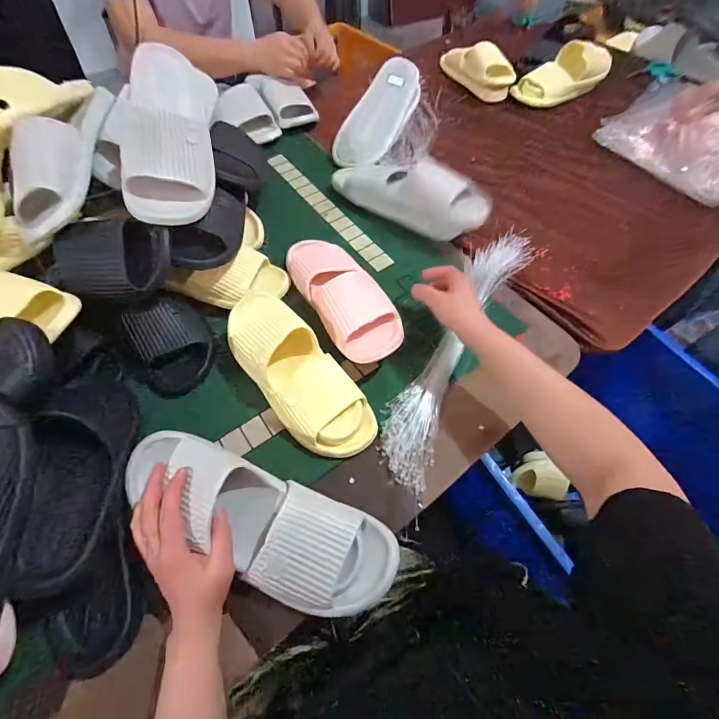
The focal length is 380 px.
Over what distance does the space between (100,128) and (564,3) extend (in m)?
1.740

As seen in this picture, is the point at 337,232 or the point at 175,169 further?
the point at 337,232

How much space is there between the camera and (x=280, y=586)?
389 mm

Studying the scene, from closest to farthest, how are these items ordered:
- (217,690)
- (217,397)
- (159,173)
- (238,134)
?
(217,690) → (159,173) → (217,397) → (238,134)

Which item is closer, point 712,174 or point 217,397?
point 217,397

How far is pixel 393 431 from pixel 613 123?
909mm

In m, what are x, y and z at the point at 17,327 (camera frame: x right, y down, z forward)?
(-0.344, -0.033, 0.378)

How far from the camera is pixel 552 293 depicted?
24.57 inches

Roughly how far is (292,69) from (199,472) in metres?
0.912

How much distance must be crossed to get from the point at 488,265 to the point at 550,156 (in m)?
0.367

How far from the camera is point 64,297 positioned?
18.58 inches

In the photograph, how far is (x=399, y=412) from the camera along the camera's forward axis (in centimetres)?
51.5

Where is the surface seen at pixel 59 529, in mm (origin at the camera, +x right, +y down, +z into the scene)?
(-313, 177, 393)

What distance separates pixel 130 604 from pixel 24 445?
20.7 centimetres

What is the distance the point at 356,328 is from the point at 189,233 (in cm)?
26.1

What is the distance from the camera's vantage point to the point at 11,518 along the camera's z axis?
359 millimetres

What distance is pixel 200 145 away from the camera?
510 mm

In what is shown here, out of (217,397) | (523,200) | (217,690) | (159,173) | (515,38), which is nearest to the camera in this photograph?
(217,690)

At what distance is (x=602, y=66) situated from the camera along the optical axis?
890mm

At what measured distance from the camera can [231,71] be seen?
0.851 metres

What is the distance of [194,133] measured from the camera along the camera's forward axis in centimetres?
50.2

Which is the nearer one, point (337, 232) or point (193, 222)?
point (193, 222)

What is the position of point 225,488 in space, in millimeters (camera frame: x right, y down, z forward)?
(-139, 134, 390)
